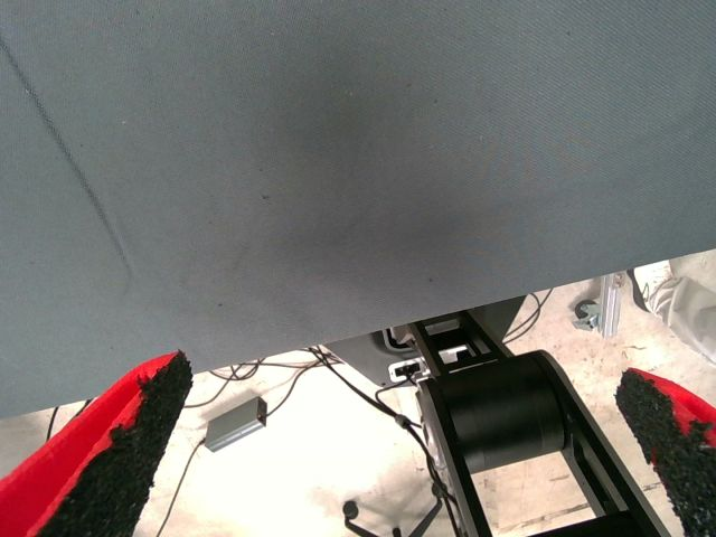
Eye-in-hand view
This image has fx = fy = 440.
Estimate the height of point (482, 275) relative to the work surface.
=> 0.000 meters.
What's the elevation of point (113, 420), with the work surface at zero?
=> 0.133 meters.
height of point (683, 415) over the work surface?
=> 0.143 meters.
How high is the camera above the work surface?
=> 0.187 meters.
